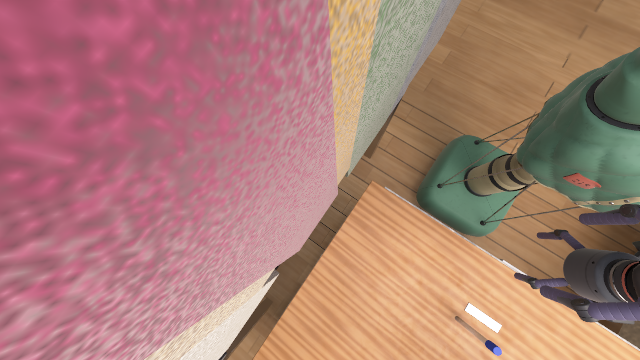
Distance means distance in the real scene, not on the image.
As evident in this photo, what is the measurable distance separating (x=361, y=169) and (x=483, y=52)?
123.6cm

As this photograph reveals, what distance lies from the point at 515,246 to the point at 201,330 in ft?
5.85

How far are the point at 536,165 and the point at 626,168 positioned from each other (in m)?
0.17

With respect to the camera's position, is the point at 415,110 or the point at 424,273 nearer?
the point at 424,273

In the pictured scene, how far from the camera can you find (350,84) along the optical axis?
0.495 feet

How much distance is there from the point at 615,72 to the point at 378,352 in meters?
0.84

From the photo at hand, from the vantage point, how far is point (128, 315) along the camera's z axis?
83 mm

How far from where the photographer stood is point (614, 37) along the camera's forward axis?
157.5 cm

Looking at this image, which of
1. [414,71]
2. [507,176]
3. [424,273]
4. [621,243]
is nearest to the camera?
[414,71]

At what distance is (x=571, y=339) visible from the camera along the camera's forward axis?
566 mm

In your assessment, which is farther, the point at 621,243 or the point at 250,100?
the point at 621,243

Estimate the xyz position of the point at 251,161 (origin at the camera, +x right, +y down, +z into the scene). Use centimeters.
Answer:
(-2.9, -0.8, 9.5)

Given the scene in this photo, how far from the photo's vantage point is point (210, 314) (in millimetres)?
183

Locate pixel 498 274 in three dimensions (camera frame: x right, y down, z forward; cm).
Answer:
(47.7, 25.3, 60.6)

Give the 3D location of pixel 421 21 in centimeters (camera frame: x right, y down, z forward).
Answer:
(10.4, -16.3, 23.3)

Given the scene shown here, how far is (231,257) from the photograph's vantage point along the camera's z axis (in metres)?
0.15

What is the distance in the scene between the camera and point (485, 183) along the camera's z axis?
3.674ft

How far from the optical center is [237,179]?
94mm

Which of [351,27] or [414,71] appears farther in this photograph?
[414,71]

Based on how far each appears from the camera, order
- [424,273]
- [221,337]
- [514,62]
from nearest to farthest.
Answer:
1. [221,337]
2. [424,273]
3. [514,62]

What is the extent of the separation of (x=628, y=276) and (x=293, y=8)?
20.95 inches

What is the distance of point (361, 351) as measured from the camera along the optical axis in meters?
0.60

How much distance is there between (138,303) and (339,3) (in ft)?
0.44
